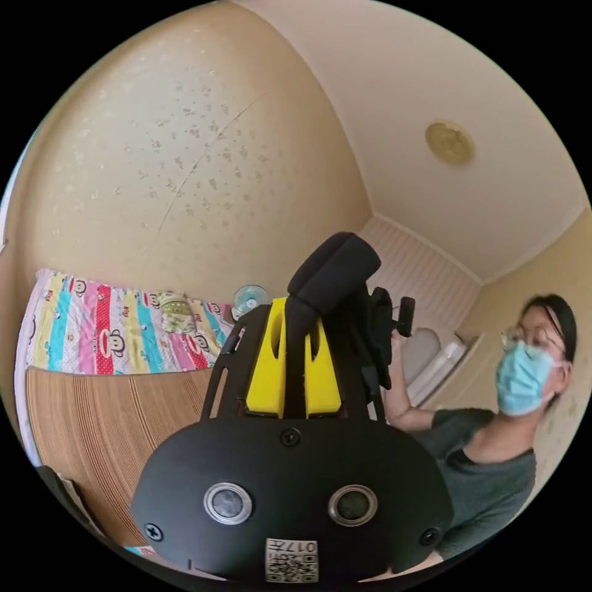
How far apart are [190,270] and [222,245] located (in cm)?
33.4

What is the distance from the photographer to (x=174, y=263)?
1.118 meters

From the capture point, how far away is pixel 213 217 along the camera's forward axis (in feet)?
3.671

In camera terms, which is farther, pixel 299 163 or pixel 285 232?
pixel 285 232

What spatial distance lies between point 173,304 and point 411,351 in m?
2.914

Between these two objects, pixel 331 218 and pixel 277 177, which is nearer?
pixel 277 177

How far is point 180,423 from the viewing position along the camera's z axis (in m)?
0.592

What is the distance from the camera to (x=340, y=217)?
6.831 feet

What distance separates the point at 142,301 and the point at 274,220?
4.279ft

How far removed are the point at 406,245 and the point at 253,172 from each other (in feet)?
7.821

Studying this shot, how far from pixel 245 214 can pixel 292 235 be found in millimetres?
623

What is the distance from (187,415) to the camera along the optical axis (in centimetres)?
65.6

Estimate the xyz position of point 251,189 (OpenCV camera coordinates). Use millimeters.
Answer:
(-371, -888, 1169)

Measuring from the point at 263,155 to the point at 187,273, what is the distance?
3.645ft

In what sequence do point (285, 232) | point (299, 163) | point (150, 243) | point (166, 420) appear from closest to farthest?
point (166, 420) → point (150, 243) → point (299, 163) → point (285, 232)

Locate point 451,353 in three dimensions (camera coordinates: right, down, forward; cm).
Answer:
(225.3, 74.1, 190.7)

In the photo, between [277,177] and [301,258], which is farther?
[301,258]

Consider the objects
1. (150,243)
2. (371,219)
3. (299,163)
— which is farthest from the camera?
(371,219)

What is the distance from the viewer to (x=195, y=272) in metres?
1.296

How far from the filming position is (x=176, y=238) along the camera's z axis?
1.014 metres

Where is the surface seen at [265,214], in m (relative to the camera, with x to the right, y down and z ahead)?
(-0.298, -0.782, 1.407)

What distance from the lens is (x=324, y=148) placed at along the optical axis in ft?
4.068

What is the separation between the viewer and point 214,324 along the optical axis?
1.408 meters
